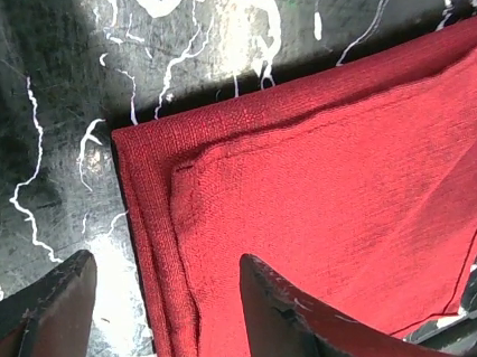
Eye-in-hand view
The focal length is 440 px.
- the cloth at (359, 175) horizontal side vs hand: right
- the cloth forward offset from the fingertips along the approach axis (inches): 2.3
